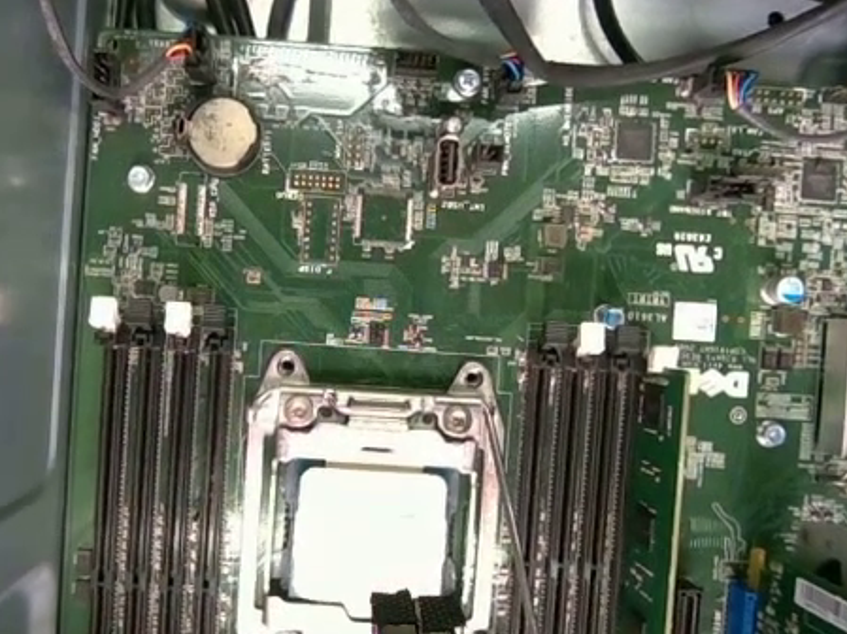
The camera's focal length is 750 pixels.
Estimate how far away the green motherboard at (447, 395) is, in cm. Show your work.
True size ~ 22.5 cm
Edges: (74, 395), (819, 395)
Apparent size = 819 - 74 = 745 px
Distance = focal length * true size / apparent size = 750 * 22.5 / 745 = 22.7 cm
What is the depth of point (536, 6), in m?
0.236
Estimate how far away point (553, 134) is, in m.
0.224
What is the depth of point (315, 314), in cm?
22.2
